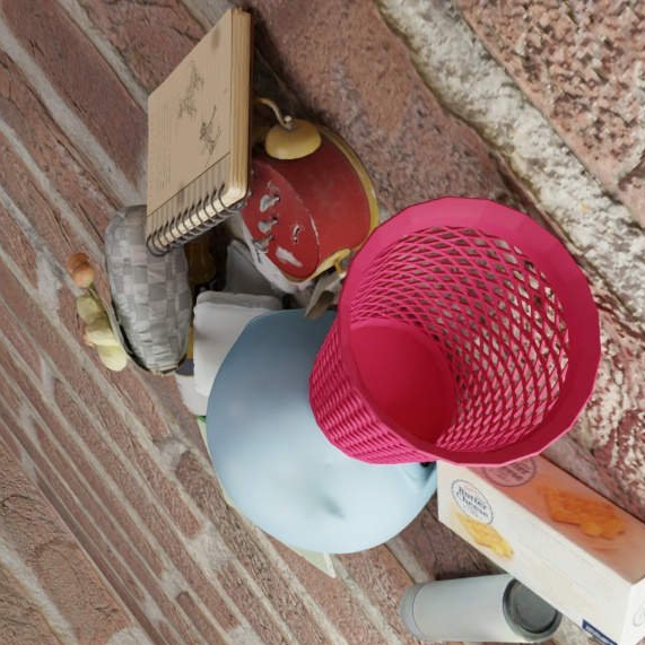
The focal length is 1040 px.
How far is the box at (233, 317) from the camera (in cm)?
115.3
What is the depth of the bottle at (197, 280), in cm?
116.6
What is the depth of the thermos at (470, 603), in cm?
106.3
